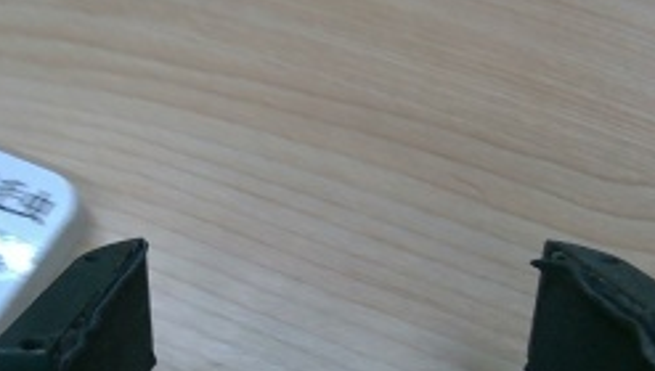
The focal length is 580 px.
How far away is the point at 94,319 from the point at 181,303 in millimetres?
56

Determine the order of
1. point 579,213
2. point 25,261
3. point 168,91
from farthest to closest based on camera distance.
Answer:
point 168,91 > point 579,213 > point 25,261

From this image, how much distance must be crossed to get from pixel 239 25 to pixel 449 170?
7.7 centimetres

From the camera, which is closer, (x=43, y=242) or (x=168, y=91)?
(x=43, y=242)

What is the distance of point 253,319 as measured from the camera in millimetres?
123

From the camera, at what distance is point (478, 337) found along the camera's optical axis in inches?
4.79

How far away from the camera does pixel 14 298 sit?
4.50 inches

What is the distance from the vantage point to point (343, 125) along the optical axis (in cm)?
15.4

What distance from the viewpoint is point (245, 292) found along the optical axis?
126 millimetres

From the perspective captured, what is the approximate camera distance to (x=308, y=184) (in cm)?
14.3

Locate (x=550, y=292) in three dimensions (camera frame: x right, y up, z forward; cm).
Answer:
(3.4, -1.7, 8.9)

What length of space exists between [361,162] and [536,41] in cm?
6.7

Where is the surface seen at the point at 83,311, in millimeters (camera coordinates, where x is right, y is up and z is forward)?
(-31, -16, 69)

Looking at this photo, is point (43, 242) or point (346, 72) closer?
point (43, 242)

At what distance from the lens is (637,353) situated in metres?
0.07

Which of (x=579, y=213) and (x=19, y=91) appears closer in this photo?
(x=579, y=213)

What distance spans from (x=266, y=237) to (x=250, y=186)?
0.01m

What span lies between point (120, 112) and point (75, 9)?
4.7 cm

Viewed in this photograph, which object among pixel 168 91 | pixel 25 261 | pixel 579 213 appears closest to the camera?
pixel 25 261

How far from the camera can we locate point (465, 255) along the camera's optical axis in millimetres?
133

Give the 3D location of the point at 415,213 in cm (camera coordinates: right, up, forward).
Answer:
(2.1, -0.7, 13.9)

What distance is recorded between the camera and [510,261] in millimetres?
132

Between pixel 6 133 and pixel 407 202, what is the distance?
107 mm
